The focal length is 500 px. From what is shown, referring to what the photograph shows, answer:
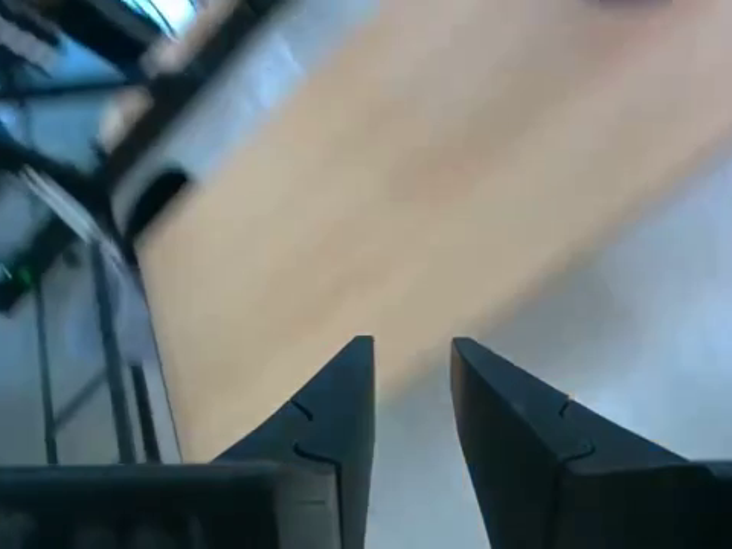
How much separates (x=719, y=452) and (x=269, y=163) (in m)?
0.295

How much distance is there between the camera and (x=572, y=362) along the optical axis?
0.309 meters

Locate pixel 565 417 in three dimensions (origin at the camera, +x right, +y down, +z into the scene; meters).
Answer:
(0.029, 0.021, 0.070)

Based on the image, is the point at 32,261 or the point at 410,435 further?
the point at 32,261

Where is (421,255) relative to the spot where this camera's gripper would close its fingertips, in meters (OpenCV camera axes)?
(0.012, -0.027, 0.109)

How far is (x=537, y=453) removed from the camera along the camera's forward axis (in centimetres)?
6.6

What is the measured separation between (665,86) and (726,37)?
2.5 centimetres

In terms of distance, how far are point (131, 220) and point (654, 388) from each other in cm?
46.4

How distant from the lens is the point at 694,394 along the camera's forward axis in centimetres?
26.8

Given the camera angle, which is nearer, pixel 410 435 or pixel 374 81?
pixel 374 81

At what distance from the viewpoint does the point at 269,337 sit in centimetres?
25.7

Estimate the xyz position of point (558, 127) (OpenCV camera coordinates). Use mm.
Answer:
(81, -62, 206)

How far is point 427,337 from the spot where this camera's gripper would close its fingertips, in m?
0.100

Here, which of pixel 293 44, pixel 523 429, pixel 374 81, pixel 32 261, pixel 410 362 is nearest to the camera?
pixel 523 429

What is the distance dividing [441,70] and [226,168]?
0.505 ft

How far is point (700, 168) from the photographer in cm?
17.1

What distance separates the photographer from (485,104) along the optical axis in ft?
0.719

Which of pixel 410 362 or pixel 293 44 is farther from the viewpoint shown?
pixel 293 44

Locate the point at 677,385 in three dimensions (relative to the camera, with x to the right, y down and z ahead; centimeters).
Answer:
(17.6, 6.3, 27.4)

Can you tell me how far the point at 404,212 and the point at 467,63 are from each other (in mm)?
77

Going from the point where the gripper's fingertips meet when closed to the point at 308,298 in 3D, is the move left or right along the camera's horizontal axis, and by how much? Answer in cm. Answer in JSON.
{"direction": "left", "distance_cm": 4.1}

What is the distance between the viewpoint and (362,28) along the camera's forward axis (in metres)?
0.282

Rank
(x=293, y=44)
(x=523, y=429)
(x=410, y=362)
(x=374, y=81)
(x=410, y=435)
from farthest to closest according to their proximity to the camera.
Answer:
(x=293, y=44)
(x=410, y=435)
(x=374, y=81)
(x=410, y=362)
(x=523, y=429)

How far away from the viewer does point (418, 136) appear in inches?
9.32

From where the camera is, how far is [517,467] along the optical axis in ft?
0.238

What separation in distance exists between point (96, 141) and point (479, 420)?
0.830 metres

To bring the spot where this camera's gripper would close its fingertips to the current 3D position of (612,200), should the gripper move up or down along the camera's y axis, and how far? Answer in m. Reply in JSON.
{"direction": "up", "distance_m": 0.047}
